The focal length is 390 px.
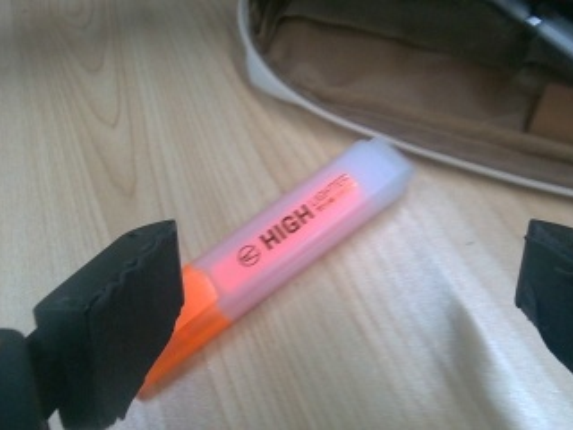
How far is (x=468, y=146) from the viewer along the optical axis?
0.462 feet

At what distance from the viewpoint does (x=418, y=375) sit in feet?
0.38

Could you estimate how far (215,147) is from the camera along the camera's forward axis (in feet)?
0.55

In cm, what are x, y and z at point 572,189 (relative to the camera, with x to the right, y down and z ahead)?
(9.9, -0.9, 12.7)

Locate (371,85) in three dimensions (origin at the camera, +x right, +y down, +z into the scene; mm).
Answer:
(35, -54, 159)

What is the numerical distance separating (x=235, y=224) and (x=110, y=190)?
5.8cm

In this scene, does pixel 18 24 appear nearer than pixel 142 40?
No

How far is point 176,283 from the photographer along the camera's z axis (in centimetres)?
9.0

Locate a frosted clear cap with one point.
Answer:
(289, 249)

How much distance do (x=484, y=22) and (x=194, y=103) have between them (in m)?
0.13

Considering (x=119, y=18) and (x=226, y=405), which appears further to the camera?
(x=119, y=18)

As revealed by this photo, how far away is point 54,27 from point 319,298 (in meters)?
0.21

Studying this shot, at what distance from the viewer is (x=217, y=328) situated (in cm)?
12.7

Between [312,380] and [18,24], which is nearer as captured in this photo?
[312,380]

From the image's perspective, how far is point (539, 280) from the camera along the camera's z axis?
78 millimetres

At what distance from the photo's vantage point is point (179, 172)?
0.538 ft

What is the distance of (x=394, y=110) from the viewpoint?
150 mm

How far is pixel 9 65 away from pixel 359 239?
205mm
